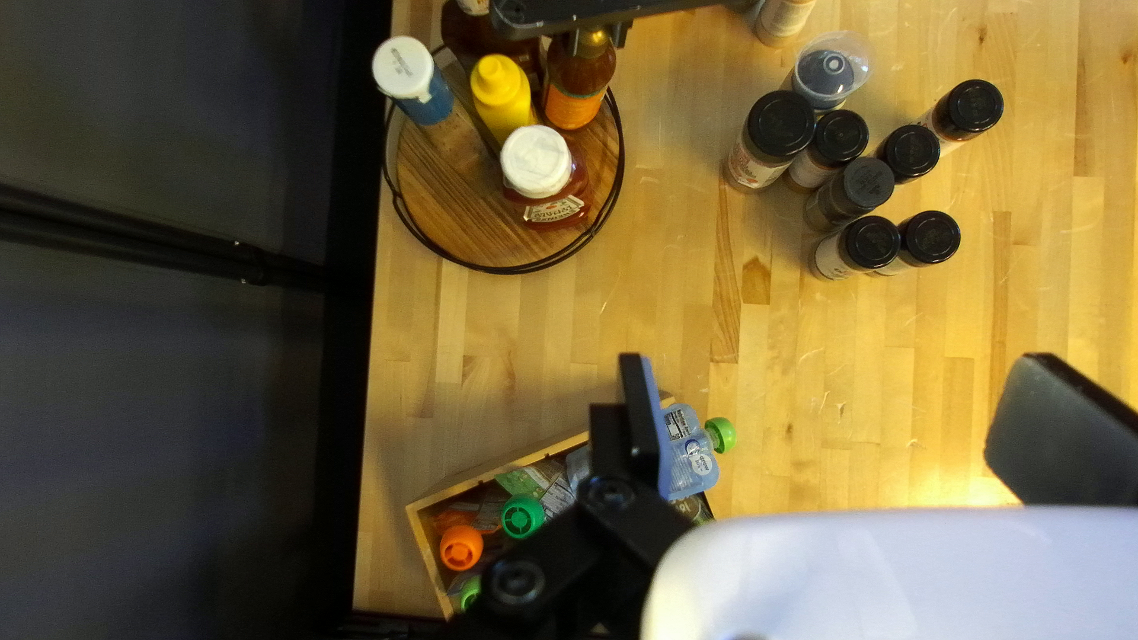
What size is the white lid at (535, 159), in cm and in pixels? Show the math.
Real size ≈ 5.4 cm
Edges: (530, 126), (542, 197)
Size in the image = √((542 - 530)² + (197 - 126)²) = 72 px
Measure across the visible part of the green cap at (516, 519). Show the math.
Real size ≈ 3.3 cm
Edges: (505, 531), (537, 500)
Size in the image = √((537 - 505)² + (531 - 500)²) = 45 px
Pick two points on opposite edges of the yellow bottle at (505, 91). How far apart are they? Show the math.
Real size ≈ 4.7 cm
Edges: (476, 108), (527, 80)
Size in the image = √((527 - 476)² + (108 - 80)²) = 58 px
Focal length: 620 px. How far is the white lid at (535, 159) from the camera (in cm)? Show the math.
Depth = focal length · real size / size in the image = 620 · 5.4 / 72 = 46.5 cm
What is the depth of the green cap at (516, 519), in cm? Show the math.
Depth = focal length · real size / size in the image = 620 · 3.3 / 45 = 45.5 cm
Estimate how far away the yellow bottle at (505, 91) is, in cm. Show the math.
Depth = focal length · real size / size in the image = 620 · 4.7 / 58 = 50.2 cm
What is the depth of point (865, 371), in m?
0.616
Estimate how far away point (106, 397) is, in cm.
52.6
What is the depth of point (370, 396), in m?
0.661
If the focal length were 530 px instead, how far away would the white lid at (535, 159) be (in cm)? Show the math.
Depth = focal length · real size / size in the image = 530 · 5.4 / 72 = 39.8 cm
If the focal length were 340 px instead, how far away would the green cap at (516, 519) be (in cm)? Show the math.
Depth = focal length · real size / size in the image = 340 · 3.3 / 45 = 24.9 cm
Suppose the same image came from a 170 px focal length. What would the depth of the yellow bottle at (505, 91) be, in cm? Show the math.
Depth = focal length · real size / size in the image = 170 · 4.7 / 58 = 13.8 cm
